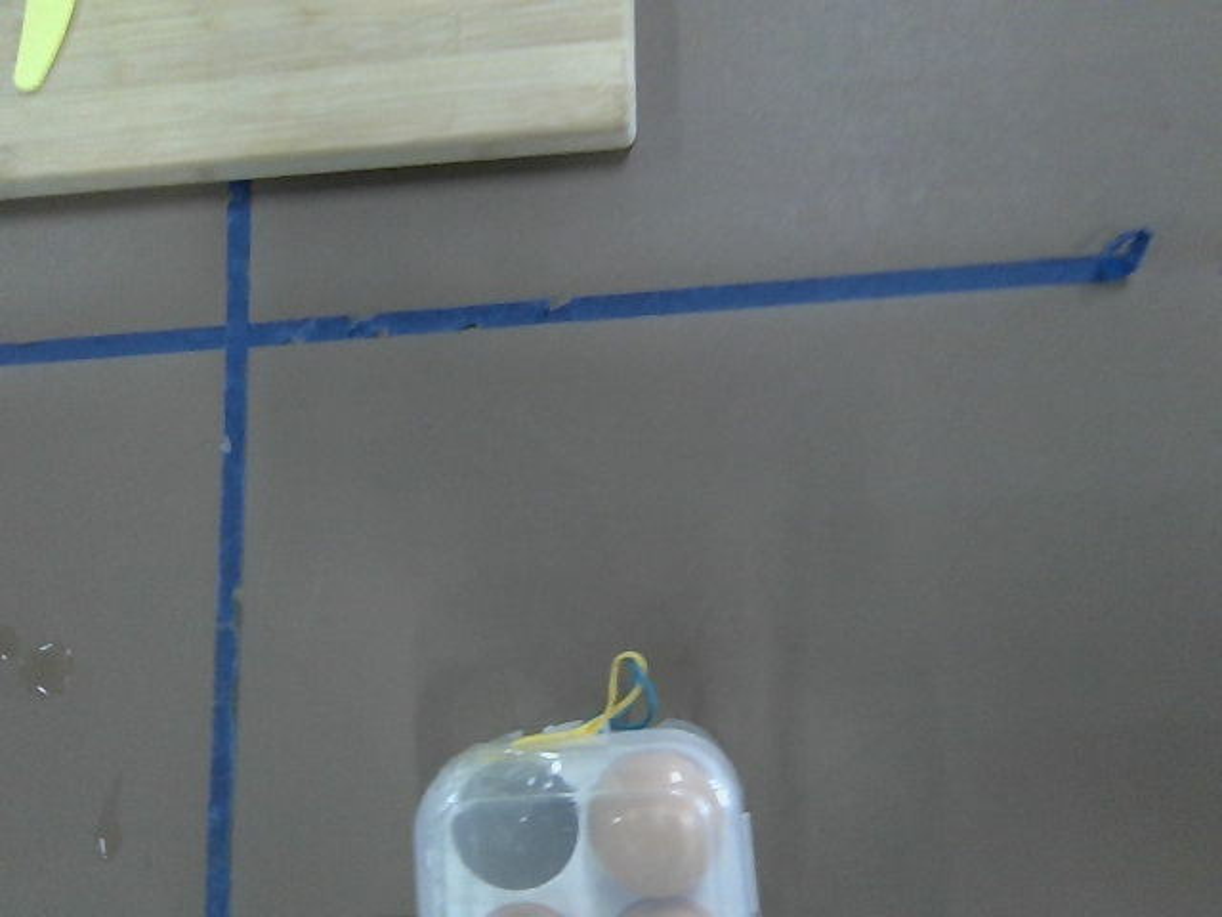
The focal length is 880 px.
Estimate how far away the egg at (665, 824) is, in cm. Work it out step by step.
True size ≈ 4.1 cm
Edge pixels: (589, 824), (720, 824)
Apparent size = 720 - 589 = 131 px
Depth = focal length × true size / apparent size = 880 × 4.1 / 131 = 27.5 cm
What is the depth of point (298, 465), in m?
0.35
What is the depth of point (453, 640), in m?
0.34
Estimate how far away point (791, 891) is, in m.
0.31
